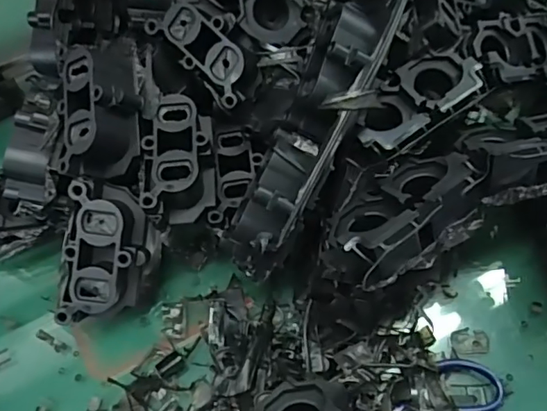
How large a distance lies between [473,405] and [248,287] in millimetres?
181

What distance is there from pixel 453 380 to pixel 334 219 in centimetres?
14.4

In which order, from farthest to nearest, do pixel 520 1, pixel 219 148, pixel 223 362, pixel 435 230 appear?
pixel 520 1, pixel 219 148, pixel 223 362, pixel 435 230

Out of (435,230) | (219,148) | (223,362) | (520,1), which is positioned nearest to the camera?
(435,230)

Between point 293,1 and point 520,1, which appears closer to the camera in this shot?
point 293,1

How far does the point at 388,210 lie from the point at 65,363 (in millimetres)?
264

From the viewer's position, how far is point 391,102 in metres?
0.381

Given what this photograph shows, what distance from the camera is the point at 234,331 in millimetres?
380

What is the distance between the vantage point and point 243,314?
37.9 cm

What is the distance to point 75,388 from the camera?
379 millimetres

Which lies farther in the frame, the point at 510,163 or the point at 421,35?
the point at 421,35

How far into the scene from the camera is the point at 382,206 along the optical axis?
336 millimetres

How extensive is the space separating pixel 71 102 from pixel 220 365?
215 mm

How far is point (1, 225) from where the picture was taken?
0.407m

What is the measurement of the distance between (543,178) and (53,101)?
0.352 meters

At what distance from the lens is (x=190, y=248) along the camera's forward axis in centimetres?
40.9

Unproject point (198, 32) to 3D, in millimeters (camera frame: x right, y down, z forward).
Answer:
(-57, -133, 396)

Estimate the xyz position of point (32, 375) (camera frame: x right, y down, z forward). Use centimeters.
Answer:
(-18.0, 12.7, 38.6)

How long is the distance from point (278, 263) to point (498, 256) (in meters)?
0.195

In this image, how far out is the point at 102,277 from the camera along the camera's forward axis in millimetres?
359

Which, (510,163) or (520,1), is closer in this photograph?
(510,163)

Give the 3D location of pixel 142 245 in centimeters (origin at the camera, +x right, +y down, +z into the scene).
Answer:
(-9.8, 3.0, 38.8)

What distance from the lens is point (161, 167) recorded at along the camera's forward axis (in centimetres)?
35.8
